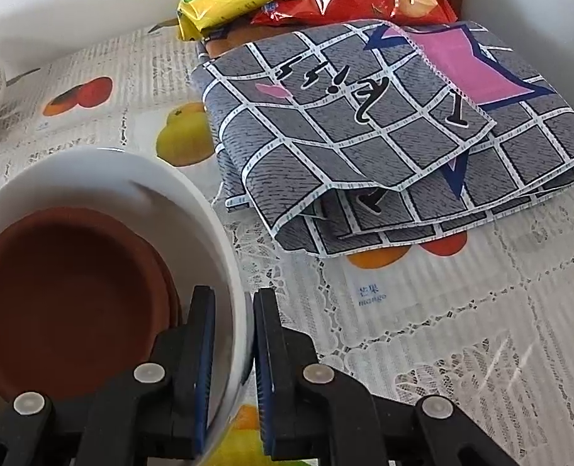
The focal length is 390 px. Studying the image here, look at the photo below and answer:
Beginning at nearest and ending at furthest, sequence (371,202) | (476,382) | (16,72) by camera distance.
(476,382), (371,202), (16,72)

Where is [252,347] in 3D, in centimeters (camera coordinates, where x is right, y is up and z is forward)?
(-0.8, -2.8, 9.2)

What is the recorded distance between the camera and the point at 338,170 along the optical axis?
20.1 centimetres

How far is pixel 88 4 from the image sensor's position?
1.237 feet

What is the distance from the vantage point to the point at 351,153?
231 mm

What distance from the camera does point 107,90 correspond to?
0.349 meters

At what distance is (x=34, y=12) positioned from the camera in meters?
0.356

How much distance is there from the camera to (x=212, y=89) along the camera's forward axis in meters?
0.251

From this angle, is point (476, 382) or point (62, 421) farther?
point (476, 382)

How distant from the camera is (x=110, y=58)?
38.2 cm

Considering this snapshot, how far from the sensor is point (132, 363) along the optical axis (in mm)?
111

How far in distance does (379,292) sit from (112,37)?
0.445 metres

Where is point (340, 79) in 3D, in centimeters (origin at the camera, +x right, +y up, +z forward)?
(4.1, 10.8, 26.1)

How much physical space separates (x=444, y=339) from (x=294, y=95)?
0.187 meters

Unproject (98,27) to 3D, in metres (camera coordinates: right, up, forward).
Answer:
(-0.238, 0.265, 0.407)

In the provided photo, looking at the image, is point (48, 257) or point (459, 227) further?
point (459, 227)

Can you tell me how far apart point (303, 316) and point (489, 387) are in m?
0.118

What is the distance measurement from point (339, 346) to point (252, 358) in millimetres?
126

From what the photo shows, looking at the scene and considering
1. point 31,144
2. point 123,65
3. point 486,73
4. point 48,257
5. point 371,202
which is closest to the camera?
point 48,257

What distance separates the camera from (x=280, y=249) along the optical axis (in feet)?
0.782

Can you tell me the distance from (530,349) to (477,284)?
55mm

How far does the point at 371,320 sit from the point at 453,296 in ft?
0.172

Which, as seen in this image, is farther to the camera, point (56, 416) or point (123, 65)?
point (123, 65)
